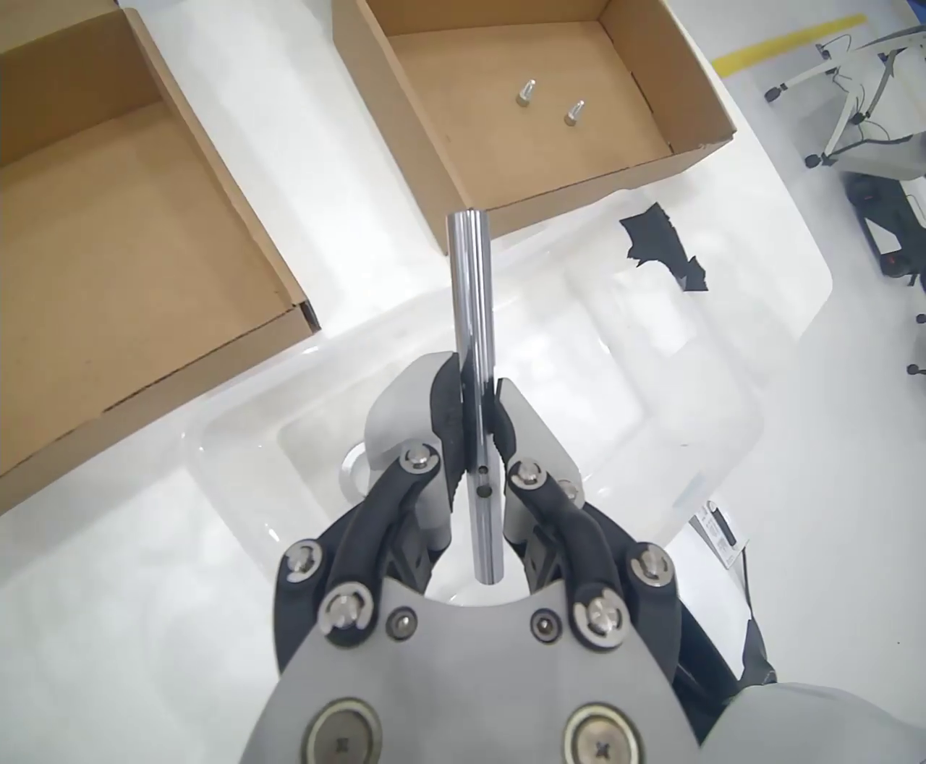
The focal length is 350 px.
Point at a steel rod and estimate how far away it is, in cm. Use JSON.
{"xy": [469, 289], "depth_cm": 11.9}
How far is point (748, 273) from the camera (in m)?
0.408
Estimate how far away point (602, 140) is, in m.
0.355
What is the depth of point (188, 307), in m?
0.224
